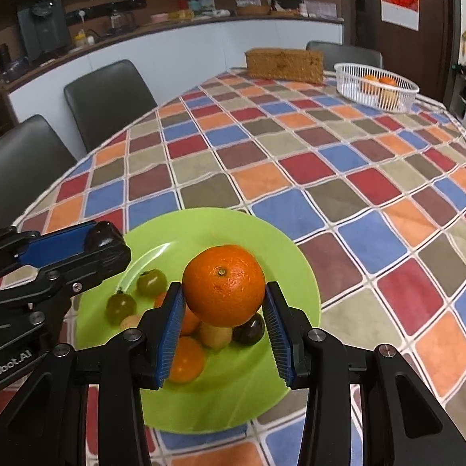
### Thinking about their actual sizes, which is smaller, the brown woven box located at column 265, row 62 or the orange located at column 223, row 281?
orange

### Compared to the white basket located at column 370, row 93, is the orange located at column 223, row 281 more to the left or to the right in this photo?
left

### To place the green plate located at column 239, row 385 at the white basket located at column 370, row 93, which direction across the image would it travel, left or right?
right

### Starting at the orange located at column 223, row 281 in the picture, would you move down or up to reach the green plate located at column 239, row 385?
down

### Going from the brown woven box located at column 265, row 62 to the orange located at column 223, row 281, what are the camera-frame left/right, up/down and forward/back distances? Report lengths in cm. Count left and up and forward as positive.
[13.3, -53.6, -56.3]

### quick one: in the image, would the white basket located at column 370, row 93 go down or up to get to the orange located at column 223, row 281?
down

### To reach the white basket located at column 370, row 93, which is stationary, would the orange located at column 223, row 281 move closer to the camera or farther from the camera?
farther

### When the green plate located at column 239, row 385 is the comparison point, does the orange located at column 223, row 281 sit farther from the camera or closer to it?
closer

